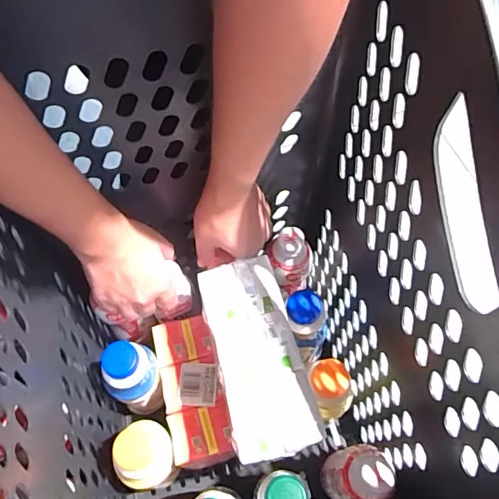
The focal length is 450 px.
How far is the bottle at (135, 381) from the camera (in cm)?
55.8
